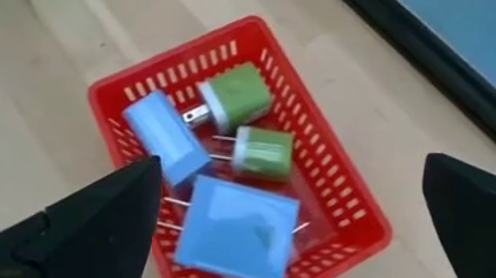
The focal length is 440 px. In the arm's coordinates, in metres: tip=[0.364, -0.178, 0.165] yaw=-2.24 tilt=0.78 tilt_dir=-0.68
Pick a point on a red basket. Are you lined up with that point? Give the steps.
Red basket: pixel (347, 234)
Where the gripper would land, going straight down: (277, 236)
Error right in the image ≈ 0.043 m
Error up in the image ≈ 0.006 m
Image right, in the arm's axes = (cos(yaw), sin(yaw)) = (cos(-2.24), sin(-2.24)) = (-0.620, -0.784)
Image up, in the arm's axes = (-sin(yaw), cos(yaw)) = (0.784, -0.620)
Move = error right · image right + error up · image up = 0.043 · (-0.620, -0.784) + 0.006 · (0.784, -0.620) = (-0.022, -0.037) m
Target = tip + move = (0.364, -0.178) + (-0.022, -0.037) = (0.342, -0.215) m
Distance to move = √((-0.022)² + (-0.037)²) = 0.043 m
Lined up (within 0.02 m)? 0.043 ≥ 0.02, so no
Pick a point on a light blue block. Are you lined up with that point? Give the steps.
Light blue block: pixel (239, 218)
Where the gripper would land, going straight down: (277, 236)
Error right in the image ≈ -0.020 m
Error up in the image ≈ 0.009 m
Image right, in the arm's axes = (cos(yaw), sin(yaw)) = (cos(-2.24), sin(-2.24)) = (-0.620, -0.784)
Image up, in the arm's axes = (-sin(yaw), cos(yaw)) = (0.784, -0.620)
Move = error right · image right + error up · image up = -0.020 · (-0.620, -0.784) + 0.009 · (0.784, -0.620) = (0.019, 0.010) m
Target = tip + move = (0.364, -0.178) + (0.019, 0.010) = (0.383, -0.168) m
Distance to move = √(0.019² + 0.010²) = 0.021 m
Lined up (within 0.02 m)? 0.021 ≥ 0.02, so no
